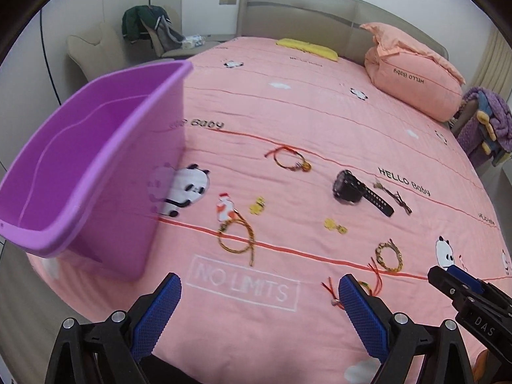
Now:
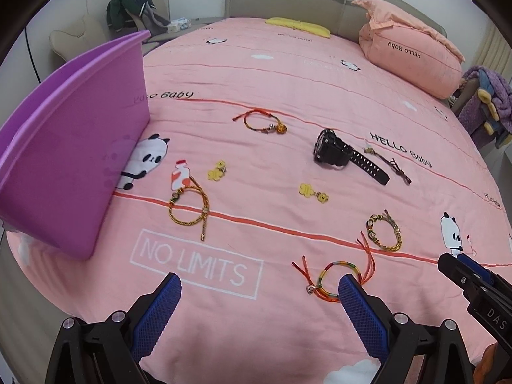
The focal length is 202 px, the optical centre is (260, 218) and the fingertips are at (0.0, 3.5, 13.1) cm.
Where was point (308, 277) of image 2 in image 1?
[333, 293]
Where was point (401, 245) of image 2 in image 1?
[402, 267]
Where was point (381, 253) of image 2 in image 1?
[386, 273]
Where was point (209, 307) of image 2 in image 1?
[258, 319]
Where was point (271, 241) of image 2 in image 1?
[304, 266]
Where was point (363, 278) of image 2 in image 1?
[373, 293]
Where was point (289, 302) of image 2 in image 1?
[319, 313]
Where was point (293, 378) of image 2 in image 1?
[322, 372]
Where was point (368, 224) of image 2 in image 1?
[377, 251]
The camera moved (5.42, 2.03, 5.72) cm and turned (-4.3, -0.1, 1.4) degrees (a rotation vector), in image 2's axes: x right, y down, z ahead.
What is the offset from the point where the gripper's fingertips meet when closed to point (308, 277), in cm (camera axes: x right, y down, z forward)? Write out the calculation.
Match in image 1: (333, 293)
Lens distortion: too large to triangulate
Depth ≈ 21.3 cm
Right of the camera ≈ 5.3 cm
Down from the camera ≈ 6.5 cm
Offset = (right, down, depth) − fingertips = (5.3, 6.5, 21.3) − (0.0, 3.5, 13.1) = (5.3, 3.0, 8.2) cm
Between the fingers? no
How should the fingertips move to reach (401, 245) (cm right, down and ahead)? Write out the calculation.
Match in image 1: (402, 267)
Lens distortion: too large to triangulate
Depth ≈ 23.8 cm
Right of the camera ≈ 20.4 cm
Down from the camera ≈ 3.9 cm
Offset = (right, down, depth) − fingertips = (20.4, 3.9, 23.8) − (0.0, 3.5, 13.1) = (20.4, 0.4, 10.7) cm
Between the fingers? no
